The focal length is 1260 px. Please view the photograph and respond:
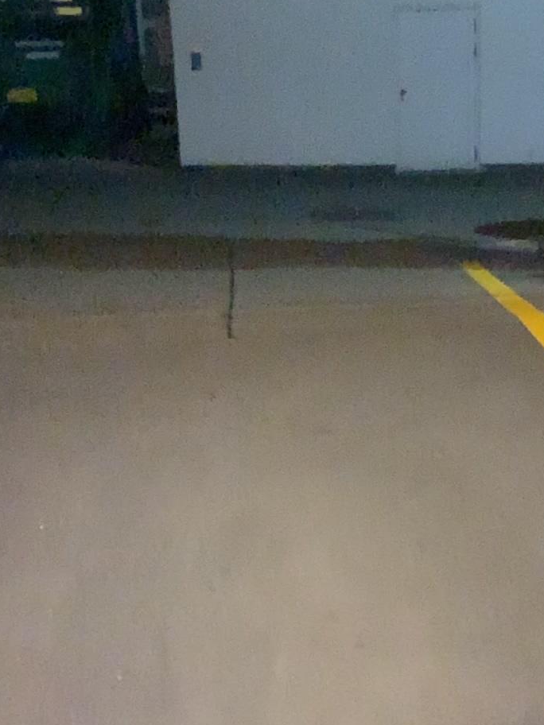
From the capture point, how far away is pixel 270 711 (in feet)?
9.34

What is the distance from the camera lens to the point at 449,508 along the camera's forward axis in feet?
13.0

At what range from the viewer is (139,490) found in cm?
421

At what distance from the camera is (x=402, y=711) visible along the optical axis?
2820 millimetres

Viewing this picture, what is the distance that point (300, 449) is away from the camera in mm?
4528

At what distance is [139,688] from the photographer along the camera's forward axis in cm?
298
